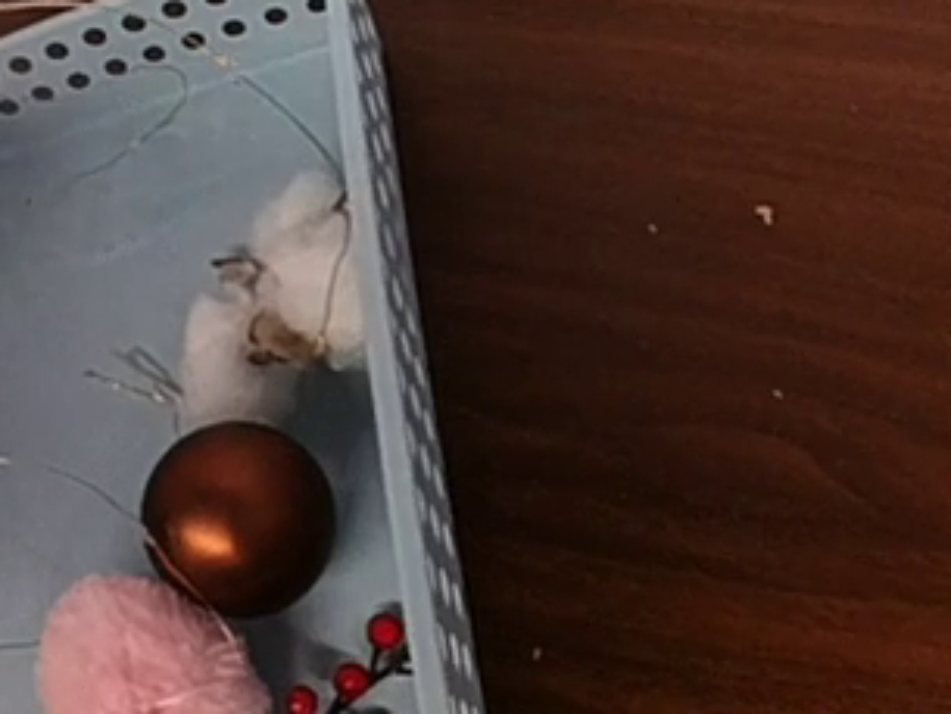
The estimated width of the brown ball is 4.8 centimetres.
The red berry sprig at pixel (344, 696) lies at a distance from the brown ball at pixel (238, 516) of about 5.1 centimetres.
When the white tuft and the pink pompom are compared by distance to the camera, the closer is the pink pompom.
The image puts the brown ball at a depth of 23.6 centimetres.
